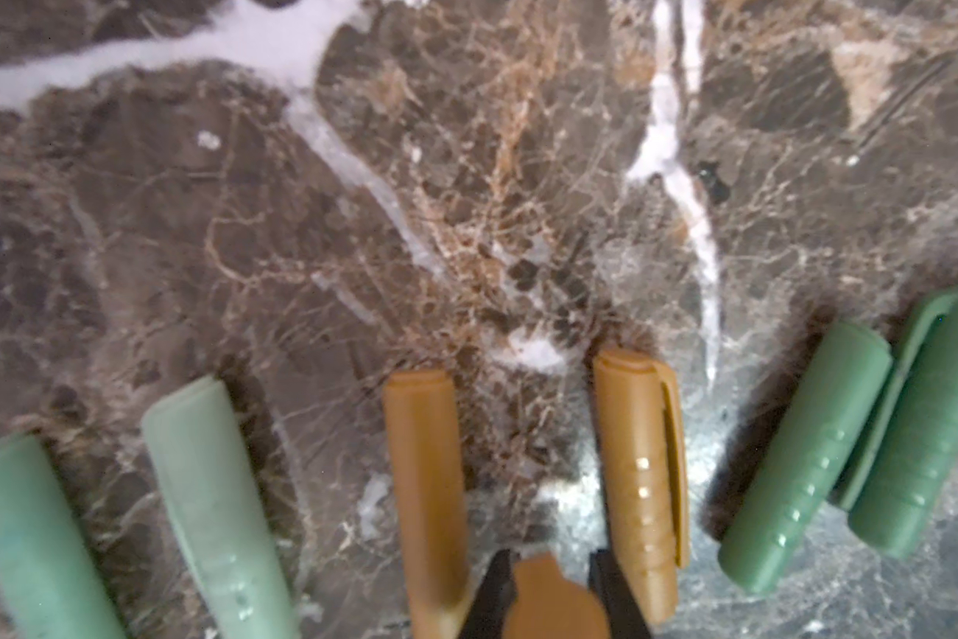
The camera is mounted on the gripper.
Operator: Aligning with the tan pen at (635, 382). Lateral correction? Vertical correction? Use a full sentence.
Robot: The in-plane displacement between the gripper axis and the tan pen at (635, 382) amounts to 15 mm right and 33 mm up.
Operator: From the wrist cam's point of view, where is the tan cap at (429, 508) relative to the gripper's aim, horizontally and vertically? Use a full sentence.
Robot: Pointing the fingers straight at the tan cap at (429, 508) calls for a shift of 22 mm left and 15 mm up.
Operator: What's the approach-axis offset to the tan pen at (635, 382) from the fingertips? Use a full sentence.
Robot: The along-axis distance from the fingertips to the tan pen at (635, 382) works out to 12 mm.
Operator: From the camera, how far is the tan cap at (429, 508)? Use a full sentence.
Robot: From the viewpoint of this photo, the tan cap at (429, 508) is 89 mm away.
